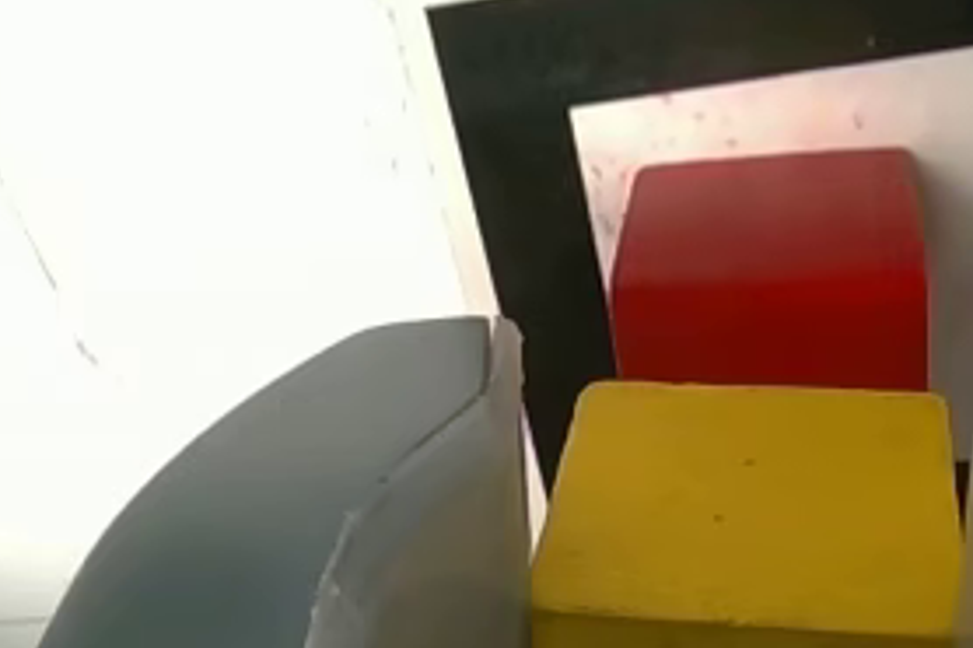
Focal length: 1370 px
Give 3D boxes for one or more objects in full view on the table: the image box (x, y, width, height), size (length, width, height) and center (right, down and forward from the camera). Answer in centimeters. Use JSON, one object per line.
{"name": "red cube", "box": [609, 151, 319, 241], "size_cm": [3.9, 1.7, 4.1], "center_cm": [4.0, -1.0, 19.2]}

